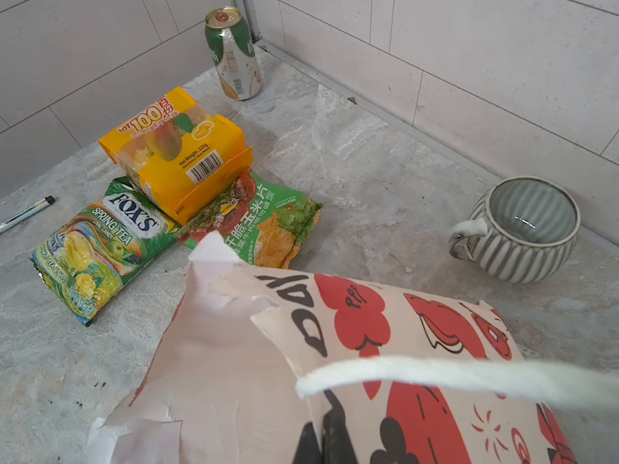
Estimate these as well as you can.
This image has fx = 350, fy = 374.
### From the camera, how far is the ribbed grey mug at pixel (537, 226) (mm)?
about 395 mm

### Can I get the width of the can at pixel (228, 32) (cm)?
about 6.2 cm

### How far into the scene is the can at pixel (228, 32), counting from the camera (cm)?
about 50.6 cm

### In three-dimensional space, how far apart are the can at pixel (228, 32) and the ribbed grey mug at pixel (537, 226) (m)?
about 0.476 m

